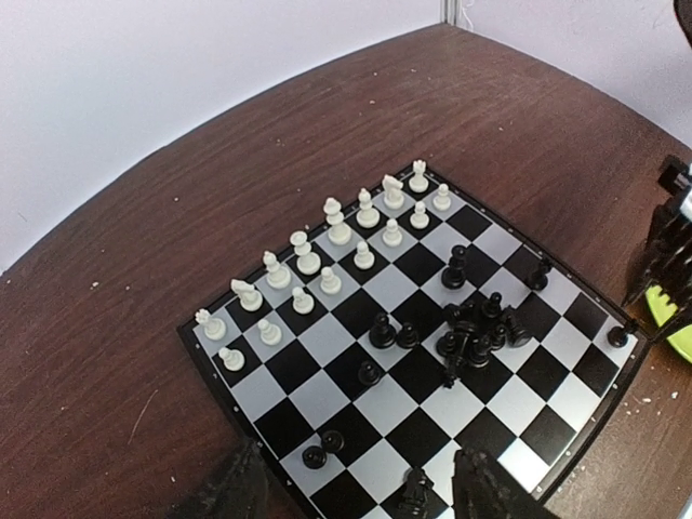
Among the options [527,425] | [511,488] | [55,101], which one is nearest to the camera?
[511,488]

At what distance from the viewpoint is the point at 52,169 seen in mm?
381

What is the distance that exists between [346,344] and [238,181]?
0.791 feet

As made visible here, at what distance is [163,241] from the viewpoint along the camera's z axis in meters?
0.356

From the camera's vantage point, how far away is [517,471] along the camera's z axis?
0.635 feet

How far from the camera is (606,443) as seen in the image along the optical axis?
0.204 m

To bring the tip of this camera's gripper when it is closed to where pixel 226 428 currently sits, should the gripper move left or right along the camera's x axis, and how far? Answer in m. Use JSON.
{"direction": "left", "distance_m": 0.098}

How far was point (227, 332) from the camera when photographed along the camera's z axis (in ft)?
0.890

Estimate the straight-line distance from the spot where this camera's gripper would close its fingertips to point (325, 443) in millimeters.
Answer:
133

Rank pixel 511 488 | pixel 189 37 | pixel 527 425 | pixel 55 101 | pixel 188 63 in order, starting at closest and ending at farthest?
pixel 511 488 → pixel 527 425 → pixel 55 101 → pixel 189 37 → pixel 188 63

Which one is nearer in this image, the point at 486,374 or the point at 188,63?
the point at 486,374

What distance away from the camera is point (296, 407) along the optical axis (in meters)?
0.235

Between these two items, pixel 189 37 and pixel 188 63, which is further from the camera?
pixel 188 63

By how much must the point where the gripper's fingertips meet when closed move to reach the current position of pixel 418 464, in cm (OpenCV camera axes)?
(3.9, 6.9, 11.3)

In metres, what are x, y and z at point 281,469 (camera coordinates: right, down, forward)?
(-0.049, 0.131, 0.212)

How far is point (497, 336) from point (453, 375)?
1.74 inches

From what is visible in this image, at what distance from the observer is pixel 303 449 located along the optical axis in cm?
21.9

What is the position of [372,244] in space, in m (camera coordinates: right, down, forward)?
(0.014, -0.021, 0.302)

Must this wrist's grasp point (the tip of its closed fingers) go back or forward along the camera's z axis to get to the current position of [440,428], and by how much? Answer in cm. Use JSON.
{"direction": "forward", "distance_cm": 12.4}

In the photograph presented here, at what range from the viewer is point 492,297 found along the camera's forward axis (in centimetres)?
24.6

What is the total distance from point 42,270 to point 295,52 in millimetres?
506

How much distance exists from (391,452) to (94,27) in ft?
1.837

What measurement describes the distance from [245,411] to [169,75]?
0.460 metres

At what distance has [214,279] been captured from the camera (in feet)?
1.052

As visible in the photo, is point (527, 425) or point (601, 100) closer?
point (527, 425)

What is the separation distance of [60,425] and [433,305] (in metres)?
0.364

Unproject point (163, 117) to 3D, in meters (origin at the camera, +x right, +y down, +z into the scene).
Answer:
(-0.284, -0.227, 0.457)
